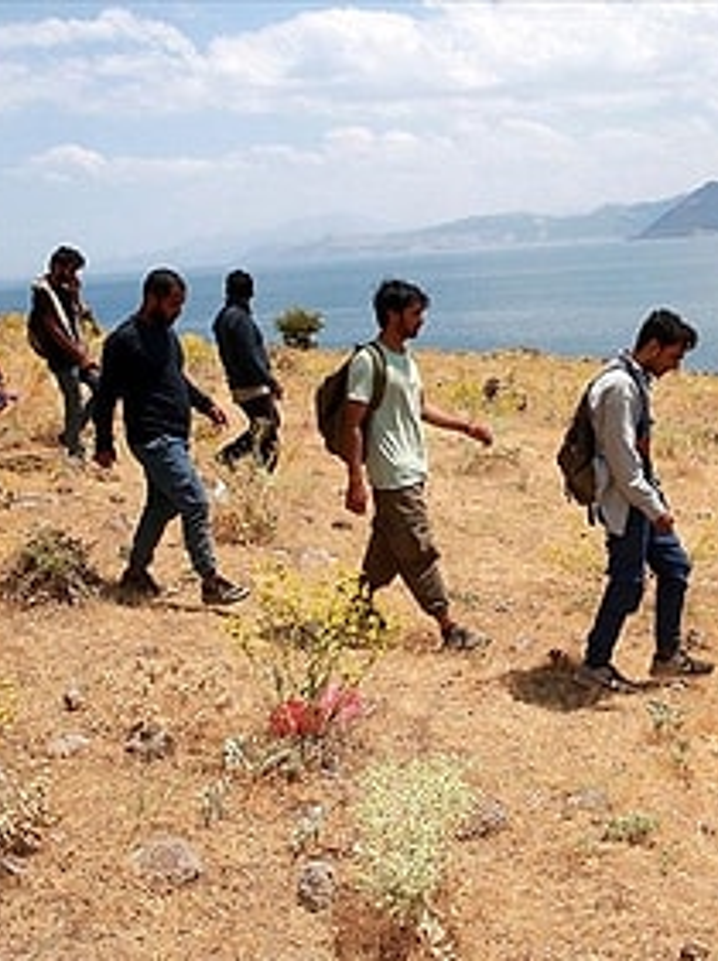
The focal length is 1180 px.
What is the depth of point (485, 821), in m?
4.65
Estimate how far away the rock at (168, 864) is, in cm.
418.4
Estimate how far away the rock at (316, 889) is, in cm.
407.8
